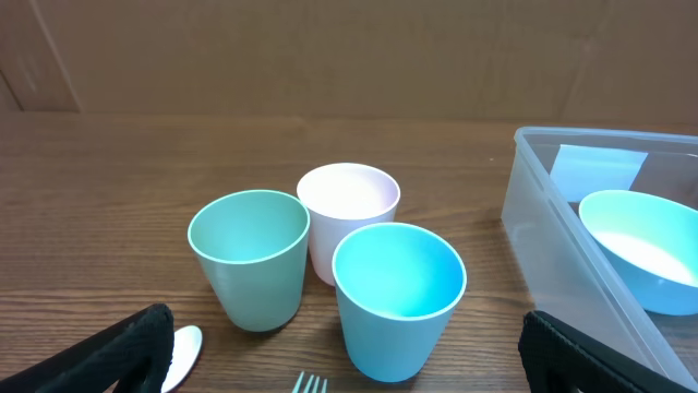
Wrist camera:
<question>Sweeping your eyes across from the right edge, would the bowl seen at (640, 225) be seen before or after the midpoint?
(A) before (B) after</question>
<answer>A</answer>
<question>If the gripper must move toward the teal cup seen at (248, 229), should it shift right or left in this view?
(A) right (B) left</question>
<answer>B</answer>
